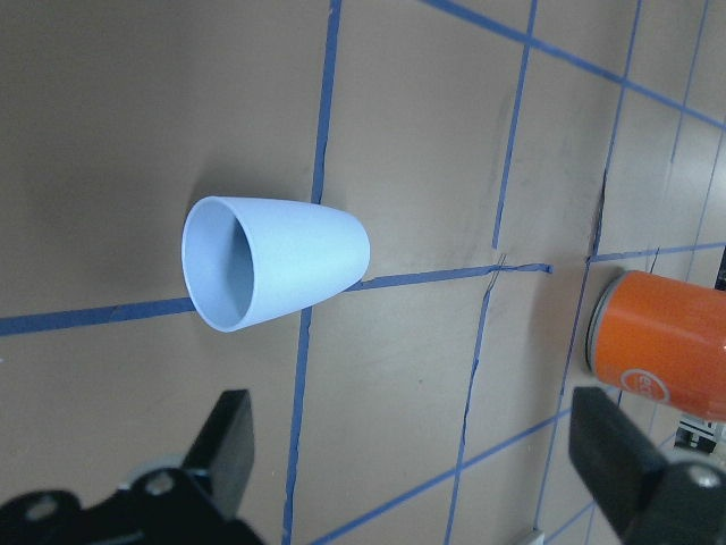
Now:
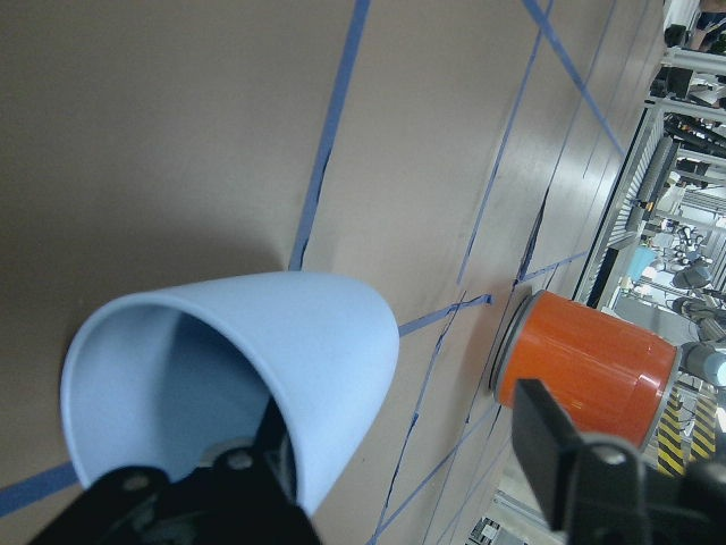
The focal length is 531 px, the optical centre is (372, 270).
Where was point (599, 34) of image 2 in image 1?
[628, 31]
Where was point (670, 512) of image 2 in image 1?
on the gripper
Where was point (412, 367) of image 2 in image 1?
[457, 312]
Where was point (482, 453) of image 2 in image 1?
hidden
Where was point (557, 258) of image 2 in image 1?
[661, 244]
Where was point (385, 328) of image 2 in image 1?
[345, 227]
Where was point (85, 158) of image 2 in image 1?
[185, 147]
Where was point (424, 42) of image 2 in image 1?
[391, 70]
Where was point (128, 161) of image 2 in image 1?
[204, 148]
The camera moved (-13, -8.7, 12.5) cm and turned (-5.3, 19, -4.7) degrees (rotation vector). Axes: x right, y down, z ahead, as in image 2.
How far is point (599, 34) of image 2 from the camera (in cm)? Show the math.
In image 1: (628, 31)
Lens distortion: small
Corrected for the turn = (628, 31) rotated by (5.3, -19, 4.7) degrees = (460, 11)
Shift in x = 460 - 599 = -139 px
Pixels from centre = 460 - 372 = 88 px
Depth = (focal length * move right - pixels from centre * move ahead) / shift = (531 * (-13) - 88 * 12.5) / (-139) = (-6903 - 1100) / (-139) = -8003 / (-139) = 57.6 cm
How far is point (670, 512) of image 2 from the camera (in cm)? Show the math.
In image 1: it moves with the camera, so can't triangulate
Depth: about 9.6 cm
